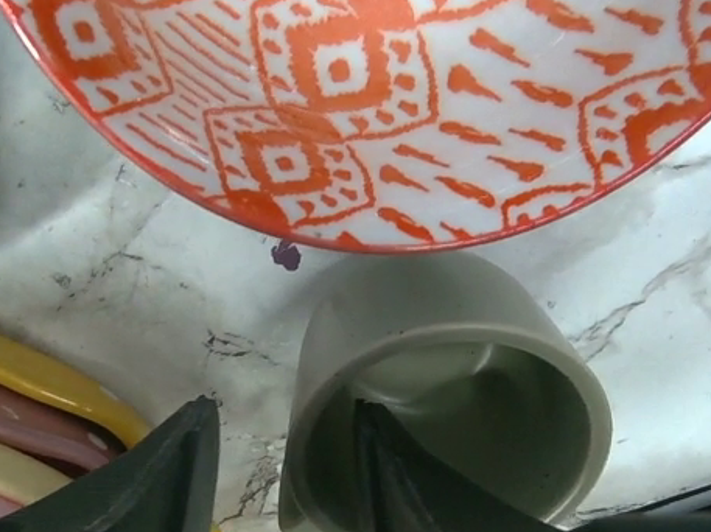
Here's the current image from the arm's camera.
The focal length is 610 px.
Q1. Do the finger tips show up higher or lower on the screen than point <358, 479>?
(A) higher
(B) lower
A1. (A)

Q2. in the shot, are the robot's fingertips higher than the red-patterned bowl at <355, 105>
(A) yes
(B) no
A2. (B)

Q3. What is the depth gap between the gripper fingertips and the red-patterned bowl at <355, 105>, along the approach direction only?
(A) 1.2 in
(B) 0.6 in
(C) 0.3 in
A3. (A)

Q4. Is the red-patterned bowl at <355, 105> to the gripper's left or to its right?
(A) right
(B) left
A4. (A)

